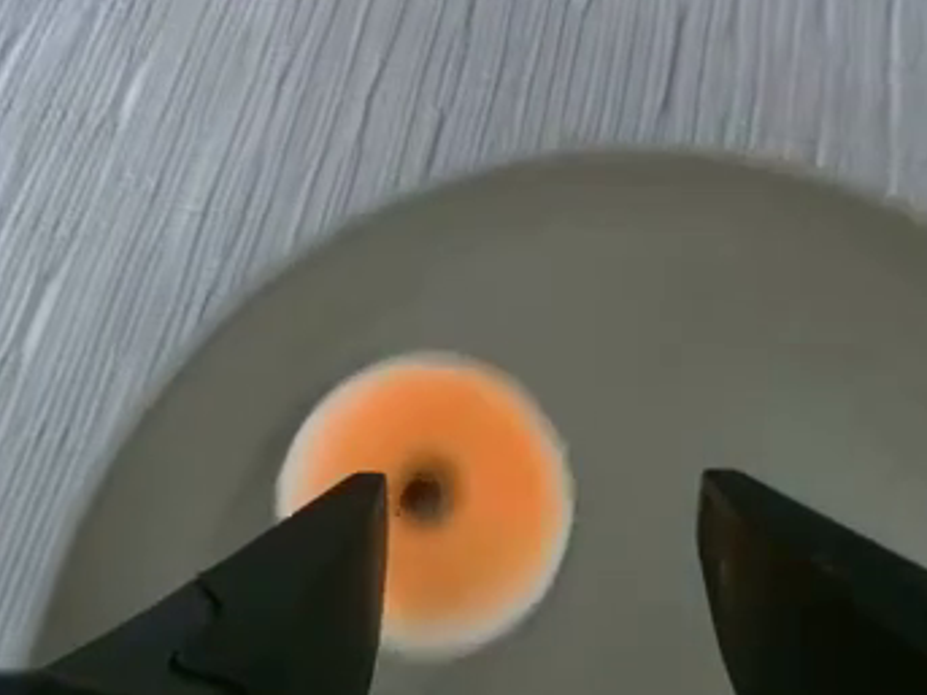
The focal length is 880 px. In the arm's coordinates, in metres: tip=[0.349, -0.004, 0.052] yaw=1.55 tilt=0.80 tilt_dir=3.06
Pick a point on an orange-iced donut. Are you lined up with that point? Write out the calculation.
Orange-iced donut: pixel (422, 496)
Spot straight below the gripper: (520, 579)
Offset right in the image ≈ -0.016 m
Offset up in the image ≈ 0.014 m
Image right, in the arm's axes = (cos(yaw), sin(yaw)) = (cos(1.55), sin(1.55)) = (0.021, 1.000)
Image up, in the arm's axes = (-sin(yaw), cos(yaw)) = (-1.000, 0.021)
Move = offset right * image right + offset up * image up = -0.016 * (0.021, 1.000) + 0.014 * (-1.000, 0.021) = (-0.014, -0.016) m
New position = tip + move = (0.349, -0.004) + (-0.014, -0.016) = (0.335, -0.020) m
Length of the move = sqrt((-0.014)^2 + (-0.016)^2) = 0.021 m
Lined up (within 0.02 m)? 0.021 >= 0.02, so no
